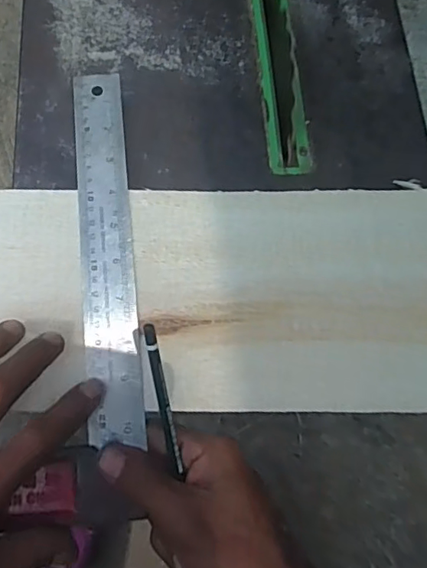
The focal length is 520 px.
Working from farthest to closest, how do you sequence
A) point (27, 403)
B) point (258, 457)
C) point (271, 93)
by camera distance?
point (258, 457) → point (271, 93) → point (27, 403)

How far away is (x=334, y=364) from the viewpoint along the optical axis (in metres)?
0.377

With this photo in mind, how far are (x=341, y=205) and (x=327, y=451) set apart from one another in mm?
323

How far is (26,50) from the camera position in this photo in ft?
1.285

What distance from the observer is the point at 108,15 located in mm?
408

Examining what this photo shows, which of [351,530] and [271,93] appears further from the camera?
[351,530]

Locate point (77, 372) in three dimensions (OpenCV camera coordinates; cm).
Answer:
(-9.0, 5.6, 35.2)

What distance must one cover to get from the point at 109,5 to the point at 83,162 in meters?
0.158

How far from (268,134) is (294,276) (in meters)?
0.118

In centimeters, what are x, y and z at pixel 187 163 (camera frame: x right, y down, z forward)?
(-2.1, -9.6, 40.4)

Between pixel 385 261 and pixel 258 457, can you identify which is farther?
pixel 258 457

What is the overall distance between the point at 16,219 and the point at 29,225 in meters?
0.010

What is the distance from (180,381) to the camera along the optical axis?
0.366m

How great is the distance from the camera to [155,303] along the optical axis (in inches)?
14.45

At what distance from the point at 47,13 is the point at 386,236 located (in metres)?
0.325

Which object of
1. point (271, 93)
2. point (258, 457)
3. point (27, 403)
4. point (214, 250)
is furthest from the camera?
point (258, 457)

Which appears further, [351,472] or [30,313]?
[351,472]

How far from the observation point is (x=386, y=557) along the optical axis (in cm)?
62.3

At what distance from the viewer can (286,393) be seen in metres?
0.370

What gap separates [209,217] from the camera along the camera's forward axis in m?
0.382

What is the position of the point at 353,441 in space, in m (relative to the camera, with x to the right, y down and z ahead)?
(0.141, 0.157, 0.632)

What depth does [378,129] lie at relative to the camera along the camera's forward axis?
1.412 feet

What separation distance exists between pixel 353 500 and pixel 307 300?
0.326 metres
